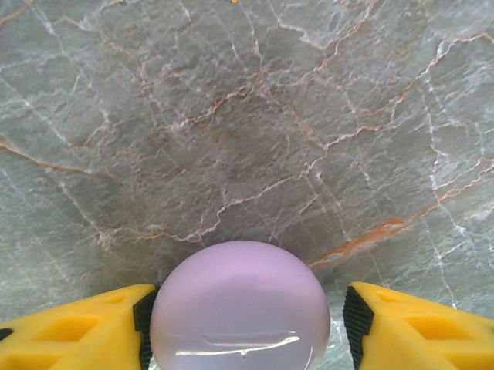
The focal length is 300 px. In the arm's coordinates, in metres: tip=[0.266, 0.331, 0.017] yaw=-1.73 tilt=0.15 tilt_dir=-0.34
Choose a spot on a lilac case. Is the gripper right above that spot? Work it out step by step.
Lilac case: pixel (240, 304)
Going straight down, the gripper lands at: (251, 295)
Gap right in the picture ≈ -0.003 m
Gap up in the picture ≈ 0.012 m (measured in the arm's xy plane; from this camera angle, the point appears below the landing spot)
Picture right, in the arm's axes = (cos(yaw), sin(yaw)) = (cos(-1.73), sin(-1.73)) = (-0.159, -0.987)
Picture up, in the arm's axes = (-sin(yaw), cos(yaw)) = (0.987, -0.159)
Move = gap right · picture right + gap up · picture up = -0.003 · (-0.159, -0.987) + 0.012 · (0.987, -0.159) = (0.012, 0.001) m
Goal = tip + move = (0.266, 0.331) + (0.012, 0.001) = (0.278, 0.332) m
Distance to move = √(0.012² + 0.001²) = 0.012 m
Lined up (within 0.02 m)? 0.012 < 0.02, so yes
